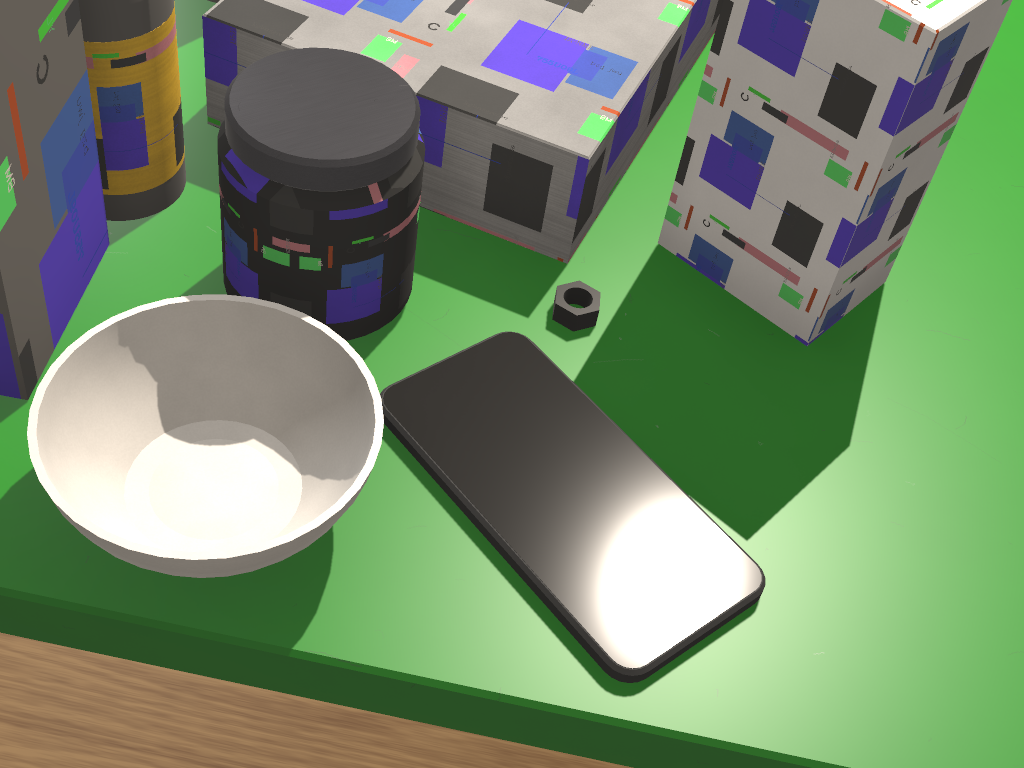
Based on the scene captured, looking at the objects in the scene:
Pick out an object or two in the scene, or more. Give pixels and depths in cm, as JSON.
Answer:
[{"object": "bowl", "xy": [206, 433], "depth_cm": 51.8}, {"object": "nut", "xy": [580, 298], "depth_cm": 59.5}]

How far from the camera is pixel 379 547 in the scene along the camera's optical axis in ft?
1.634

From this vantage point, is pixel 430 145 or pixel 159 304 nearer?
pixel 159 304

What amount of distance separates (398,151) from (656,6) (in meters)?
0.212

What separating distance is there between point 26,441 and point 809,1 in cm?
33.9

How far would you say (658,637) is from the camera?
18.78 inches

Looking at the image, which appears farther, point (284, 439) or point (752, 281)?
point (752, 281)

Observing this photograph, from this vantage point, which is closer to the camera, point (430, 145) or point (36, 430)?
point (36, 430)

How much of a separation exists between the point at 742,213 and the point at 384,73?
0.546 feet

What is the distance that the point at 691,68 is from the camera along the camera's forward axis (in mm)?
731

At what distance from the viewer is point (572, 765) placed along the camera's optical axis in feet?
3.743

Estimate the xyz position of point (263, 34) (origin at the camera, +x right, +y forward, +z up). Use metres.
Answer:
(-0.110, 0.600, 0.155)

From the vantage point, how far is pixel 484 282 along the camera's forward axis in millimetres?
600

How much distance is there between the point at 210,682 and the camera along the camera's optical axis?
1151mm

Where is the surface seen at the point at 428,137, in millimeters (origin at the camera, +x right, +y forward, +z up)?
(-37, 598, 109)

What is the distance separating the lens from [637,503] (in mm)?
516

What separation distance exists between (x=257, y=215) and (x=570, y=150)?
14.0 cm

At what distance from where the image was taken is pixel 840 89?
0.518 m
